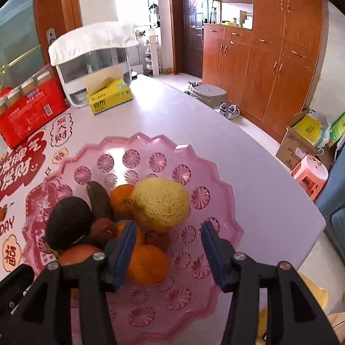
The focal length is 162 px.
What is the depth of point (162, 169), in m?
0.235
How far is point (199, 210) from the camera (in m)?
0.193
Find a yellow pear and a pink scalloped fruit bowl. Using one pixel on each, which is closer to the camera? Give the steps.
Yellow pear: at (159, 204), depth ≈ 15.7 cm
Pink scalloped fruit bowl: at (141, 313), depth ≈ 12.2 cm
Compare the depths: 12.2 < 15.7
Closer to the camera: pink scalloped fruit bowl
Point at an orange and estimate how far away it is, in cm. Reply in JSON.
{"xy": [148, 264], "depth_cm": 14.8}
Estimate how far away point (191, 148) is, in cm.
21.1
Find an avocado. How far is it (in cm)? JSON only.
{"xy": [67, 222], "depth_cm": 16.1}
